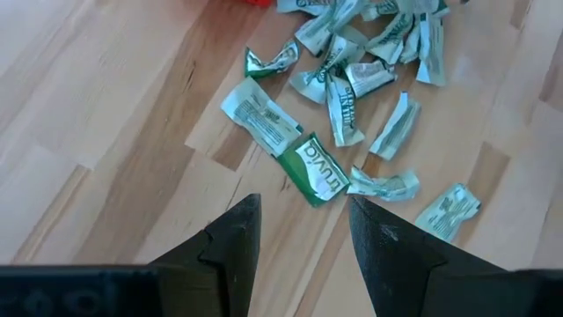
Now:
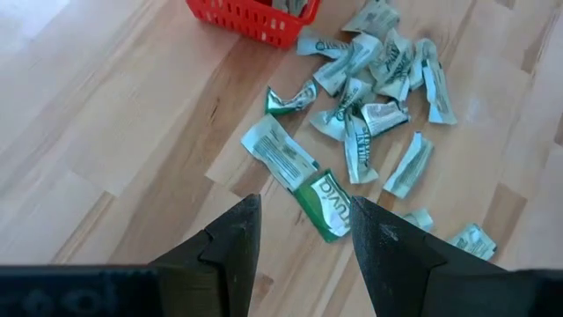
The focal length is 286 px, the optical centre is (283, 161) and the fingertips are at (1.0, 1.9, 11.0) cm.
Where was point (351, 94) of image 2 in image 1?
[334, 54]
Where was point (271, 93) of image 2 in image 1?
[250, 55]
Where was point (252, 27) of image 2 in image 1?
out of view
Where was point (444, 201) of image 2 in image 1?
[430, 161]
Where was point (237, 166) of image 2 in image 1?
[218, 133]
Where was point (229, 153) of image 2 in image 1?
[208, 119]
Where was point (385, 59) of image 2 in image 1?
[375, 13]
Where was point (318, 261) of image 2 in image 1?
[304, 227]
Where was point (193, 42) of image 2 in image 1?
[164, 1]
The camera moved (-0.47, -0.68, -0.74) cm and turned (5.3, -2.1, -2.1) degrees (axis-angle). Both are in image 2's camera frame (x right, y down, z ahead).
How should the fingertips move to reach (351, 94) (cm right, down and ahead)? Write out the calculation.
Same point in image 1: (334, 54)
Lens distortion: small
Without the rotation = (334, 54) rotated by (-5.3, 2.1, 2.1) degrees = (347, 85)
Parallax in y = 85 - 94 = -9 px, too small to triangulate
Depth by eye ≈ 24.0 cm
Right of the camera = (x - centre x) · depth / focal length = (351 - 283) · 24.0 / 286 = 5.7 cm
Down from the camera = (y - centre y) · depth / focal length = (94 - 161) · 24.0 / 286 = -5.6 cm
From the fingertips = (right, down, depth) - fingertips = (5.7, -5.6, 24.0) - (1.0, 1.9, 11.0) = (4.7, -7.5, 13.0) cm
Between the fingers? no
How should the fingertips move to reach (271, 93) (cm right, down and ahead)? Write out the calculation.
Same point in image 1: (250, 55)
Lens distortion: small, but the parallax is too slight for a reliable depth
Depth by eye ≈ 23.2 cm
Right of the camera = (x - centre x) · depth / focal length = (271 - 283) · 23.2 / 286 = -1.0 cm
Down from the camera = (y - centre y) · depth / focal length = (93 - 161) · 23.2 / 286 = -5.5 cm
From the fingertips = (right, down, depth) - fingertips = (-1.0, -5.5, 23.2) - (1.0, 1.9, 11.0) = (-2.0, -7.4, 12.2) cm
Between the fingers? no
